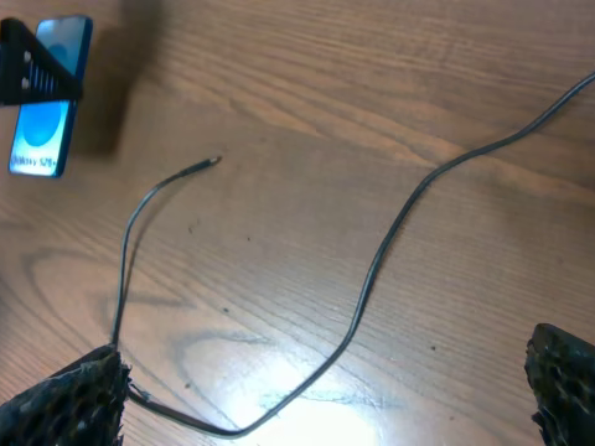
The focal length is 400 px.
Q: Relative to the gripper, is the phone seen at (45, 124) on the left? Return a boolean.
A: true
Q: Can you tell how far the phone seen at (45, 124) is from the camera (metres)?
A: 0.370 m
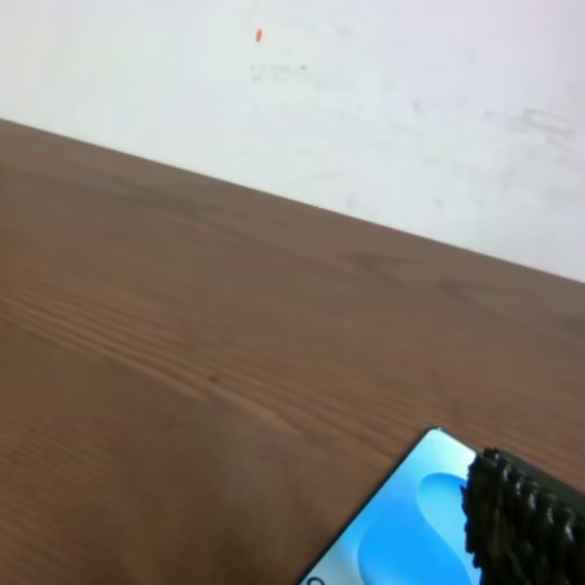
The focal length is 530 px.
Q: Relative to the gripper, is the phone seen at (397, 545) on the left? Return a boolean.
A: false
Q: Can you tell how far the phone seen at (397, 545) is from the camera (metres)?
A: 0.263 m
